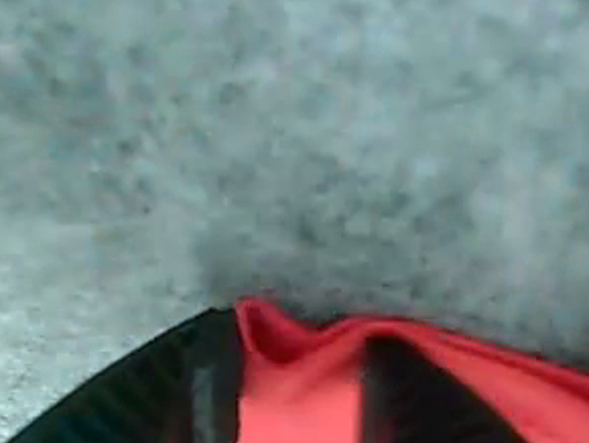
Looking at this photo, is point (x=435, y=139) or point (x=567, y=425) farther from where the picture was taken? -> point (x=567, y=425)
At what distance from the camera does point (x=181, y=194) appear? Answer in centimeters. -> 9.4 cm
please estimate depth for point (x=470, y=135)
Answer in centimeters. -> 7.8 cm
For point (x=230, y=224) and point (x=579, y=82), whose distance to the camera is larger? -> point (x=230, y=224)
